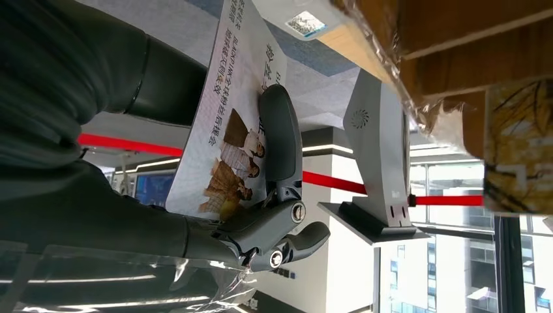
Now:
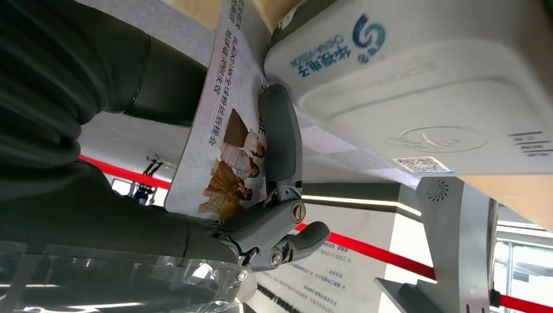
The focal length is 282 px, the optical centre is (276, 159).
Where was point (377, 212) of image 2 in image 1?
[318, 156]
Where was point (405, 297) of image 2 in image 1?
[344, 213]
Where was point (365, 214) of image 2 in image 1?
[306, 161]
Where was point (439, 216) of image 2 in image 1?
[364, 141]
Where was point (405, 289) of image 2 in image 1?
[343, 206]
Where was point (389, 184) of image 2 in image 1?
[324, 128]
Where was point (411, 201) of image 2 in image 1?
[343, 142]
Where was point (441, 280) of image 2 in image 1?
[370, 192]
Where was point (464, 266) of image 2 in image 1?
[386, 177]
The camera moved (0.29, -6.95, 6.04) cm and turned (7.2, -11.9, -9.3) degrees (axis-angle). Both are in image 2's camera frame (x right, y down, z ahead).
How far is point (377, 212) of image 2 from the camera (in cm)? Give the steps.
Same point in image 1: (318, 156)
Lens distortion: small
Corrected for the turn = (318, 156) rotated by (-7.2, 11.9, 9.3) degrees = (378, 205)
Shift in y = 205 - 212 = -7 px, too small to triangulate
Estimated depth ≈ 307.4 cm
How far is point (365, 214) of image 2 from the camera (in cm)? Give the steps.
Same point in image 1: (306, 161)
Lens distortion: small
Corrected for the turn = (306, 161) rotated by (-7.2, 11.9, 9.3) degrees = (364, 208)
Shift in y = 208 - 214 = -6 px, too small to triangulate
Estimated depth ≈ 319.1 cm
